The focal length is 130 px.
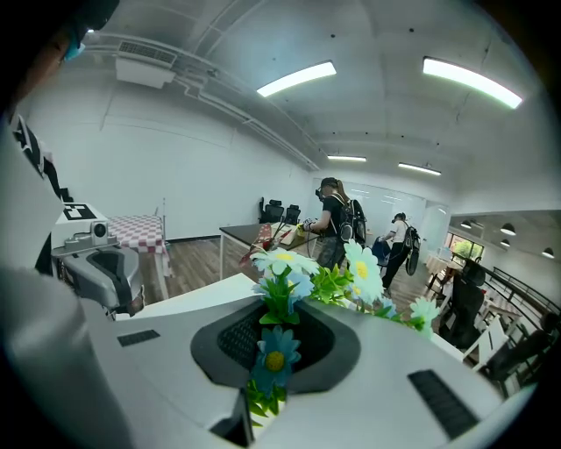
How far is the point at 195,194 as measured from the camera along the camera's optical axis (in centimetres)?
241.9

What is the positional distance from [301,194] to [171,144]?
4693 millimetres

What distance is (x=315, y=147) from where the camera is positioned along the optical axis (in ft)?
15.010

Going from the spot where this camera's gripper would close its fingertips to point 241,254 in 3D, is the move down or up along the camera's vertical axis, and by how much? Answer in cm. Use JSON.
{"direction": "down", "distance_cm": 48.1}

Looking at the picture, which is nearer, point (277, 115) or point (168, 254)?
point (168, 254)

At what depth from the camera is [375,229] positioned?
4173mm

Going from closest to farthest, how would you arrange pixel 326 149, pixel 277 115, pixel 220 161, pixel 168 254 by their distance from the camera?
pixel 168 254 < pixel 220 161 < pixel 277 115 < pixel 326 149

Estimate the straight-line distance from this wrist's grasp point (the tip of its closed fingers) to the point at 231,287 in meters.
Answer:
0.579

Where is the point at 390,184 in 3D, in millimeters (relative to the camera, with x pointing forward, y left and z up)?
(3691, -3821, 1516)

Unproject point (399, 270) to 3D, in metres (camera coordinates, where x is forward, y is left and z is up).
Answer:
(3.099, -3.595, -1.291)

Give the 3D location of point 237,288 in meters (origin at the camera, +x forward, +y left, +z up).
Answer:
(0.586, 0.211, -0.289)

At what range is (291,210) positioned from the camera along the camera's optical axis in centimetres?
450.6

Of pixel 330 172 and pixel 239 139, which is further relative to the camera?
pixel 330 172

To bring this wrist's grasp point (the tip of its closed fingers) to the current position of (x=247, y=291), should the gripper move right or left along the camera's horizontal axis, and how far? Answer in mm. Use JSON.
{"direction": "left", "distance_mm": 151}

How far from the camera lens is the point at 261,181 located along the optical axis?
369.0cm

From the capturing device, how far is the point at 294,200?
5161 mm

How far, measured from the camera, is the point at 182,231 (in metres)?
2.393

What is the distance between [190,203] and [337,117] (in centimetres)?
423.6

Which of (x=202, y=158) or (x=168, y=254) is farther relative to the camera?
(x=202, y=158)

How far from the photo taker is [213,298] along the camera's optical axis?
481mm

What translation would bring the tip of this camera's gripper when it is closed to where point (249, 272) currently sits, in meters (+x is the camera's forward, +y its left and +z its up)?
(1.925, 0.499, -0.660)

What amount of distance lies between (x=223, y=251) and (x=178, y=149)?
7.174ft

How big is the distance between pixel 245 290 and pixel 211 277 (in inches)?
54.96

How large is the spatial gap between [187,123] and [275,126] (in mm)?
2298

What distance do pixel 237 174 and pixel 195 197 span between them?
119.0cm

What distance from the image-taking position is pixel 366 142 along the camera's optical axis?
3247 millimetres

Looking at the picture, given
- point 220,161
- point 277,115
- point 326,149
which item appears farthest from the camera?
point 326,149
